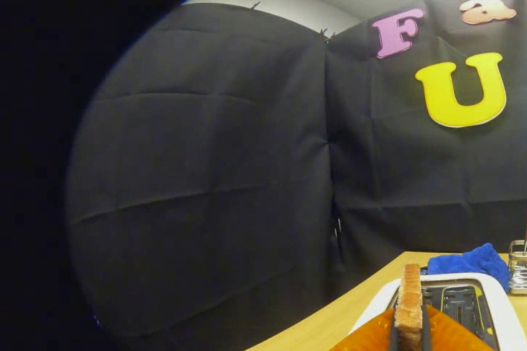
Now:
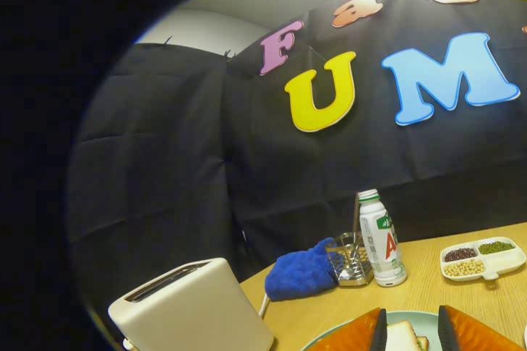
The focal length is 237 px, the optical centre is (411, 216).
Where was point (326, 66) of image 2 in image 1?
[468, 61]
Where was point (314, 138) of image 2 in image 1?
[455, 134]
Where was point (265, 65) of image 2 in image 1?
[383, 48]
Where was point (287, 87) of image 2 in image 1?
[419, 75]
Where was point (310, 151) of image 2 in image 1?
[448, 147]
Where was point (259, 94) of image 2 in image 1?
[380, 77]
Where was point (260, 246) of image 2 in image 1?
[362, 238]
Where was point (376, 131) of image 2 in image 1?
[526, 140]
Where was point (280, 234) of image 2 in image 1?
[396, 230]
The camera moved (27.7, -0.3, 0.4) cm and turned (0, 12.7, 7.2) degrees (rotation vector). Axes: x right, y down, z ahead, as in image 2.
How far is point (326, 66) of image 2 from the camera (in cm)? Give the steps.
Match in image 1: (468, 61)
Lens distortion: too large to triangulate
Depth: about 62.9 cm
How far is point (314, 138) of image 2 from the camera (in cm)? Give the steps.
Match in image 1: (455, 134)
Lens distortion: too large to triangulate
Depth: about 69.4 cm
